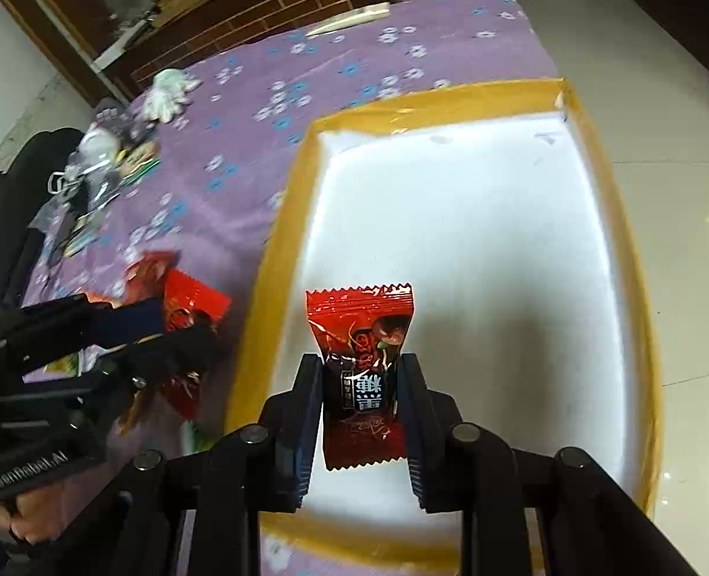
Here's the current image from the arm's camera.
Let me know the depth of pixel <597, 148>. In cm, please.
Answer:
Estimated at 18.0 cm.
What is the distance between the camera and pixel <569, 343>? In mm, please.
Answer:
Pixel <569, 343> sits about 180 mm away.
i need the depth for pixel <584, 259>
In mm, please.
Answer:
Roughly 195 mm.
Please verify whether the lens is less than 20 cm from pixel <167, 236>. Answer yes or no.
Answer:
no
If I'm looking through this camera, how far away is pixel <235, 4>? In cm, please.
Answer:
85.7 cm, roughly.
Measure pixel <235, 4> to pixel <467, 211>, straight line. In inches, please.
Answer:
About 46.0 in.
